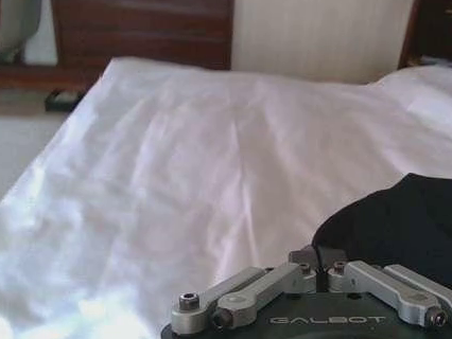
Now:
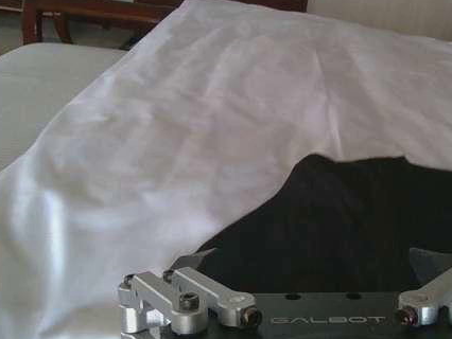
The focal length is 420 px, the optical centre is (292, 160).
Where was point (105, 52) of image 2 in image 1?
[31, 123]
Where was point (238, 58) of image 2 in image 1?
[161, 136]
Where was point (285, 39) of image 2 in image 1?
[206, 108]
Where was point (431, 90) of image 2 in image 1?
[336, 150]
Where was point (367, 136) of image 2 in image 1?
[277, 210]
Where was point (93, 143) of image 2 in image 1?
[30, 255]
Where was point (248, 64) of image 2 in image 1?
[171, 142]
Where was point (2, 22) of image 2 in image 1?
out of view
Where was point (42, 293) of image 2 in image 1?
out of view
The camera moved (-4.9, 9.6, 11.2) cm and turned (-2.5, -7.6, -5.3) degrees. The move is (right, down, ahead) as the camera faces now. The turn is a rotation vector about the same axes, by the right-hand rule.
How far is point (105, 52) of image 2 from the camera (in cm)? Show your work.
Match in image 1: (31, 123)
Lens distortion: small
Without the rotation = (31, 123) rotated by (2.5, 7.6, 5.3) degrees = (106, 88)
Parallax in y = 88 - 52 = 36 px
Pixels from centre = 88 - 160 = -72 px
Depth = (focal length * move down - pixels from centre * move ahead) / parallax = (420 * 9.6 - (-72) * 11.2) / 36 = (4032 - (-806.4)) / 36 = 4838.4 / 36 = 134.4 cm
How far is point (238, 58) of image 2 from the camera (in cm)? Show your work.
Match in image 1: (161, 136)
Lens distortion: small
Without the rotation = (161, 136) rotated by (2.5, 7.6, 5.3) degrees = (223, 109)
Parallax in y = 109 - 58 = 51 px
Pixels from centre = 109 - 160 = -51 px
Depth = (focal length * move down - pixels from centre * move ahead) / parallax = (420 * 9.6 - (-51) * 11.2) / 51 = (4032 - (-571.2)) / 51 = 4603.2 / 51 = 90.3 cm
